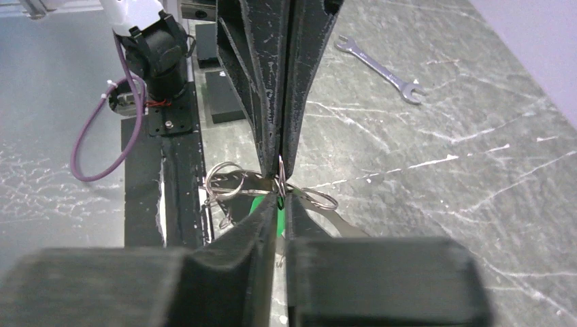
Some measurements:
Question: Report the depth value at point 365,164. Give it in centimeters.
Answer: 49.8 cm

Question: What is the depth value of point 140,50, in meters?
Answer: 0.401 m

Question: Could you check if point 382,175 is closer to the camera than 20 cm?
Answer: no

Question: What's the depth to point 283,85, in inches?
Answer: 4.9 in

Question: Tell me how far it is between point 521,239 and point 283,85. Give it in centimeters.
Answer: 51.3 cm

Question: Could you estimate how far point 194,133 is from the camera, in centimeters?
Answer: 50.1 cm

